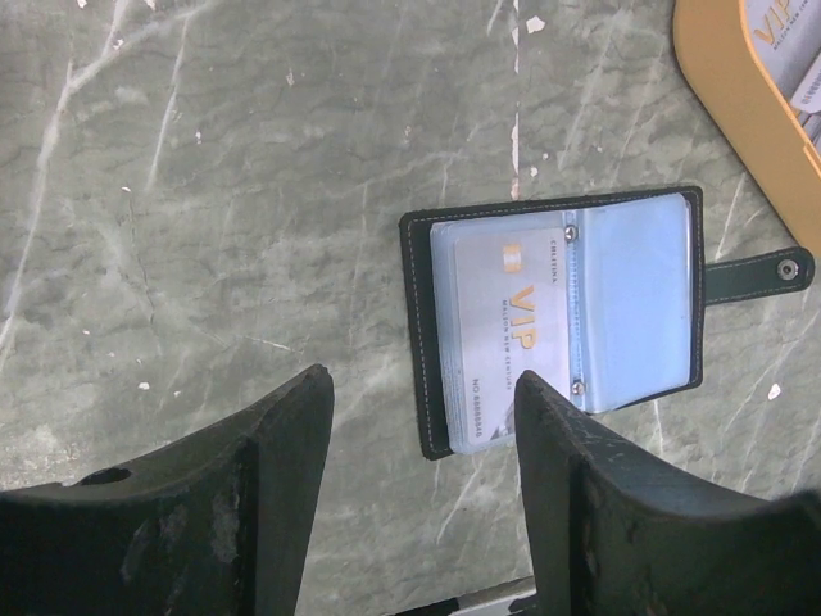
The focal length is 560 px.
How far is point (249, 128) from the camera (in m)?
0.196
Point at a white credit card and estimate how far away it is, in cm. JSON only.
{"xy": [512, 263], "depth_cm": 22.9}
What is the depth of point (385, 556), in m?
0.241
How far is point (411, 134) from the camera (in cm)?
21.8
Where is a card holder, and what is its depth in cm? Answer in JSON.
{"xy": [584, 259], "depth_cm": 24.4}
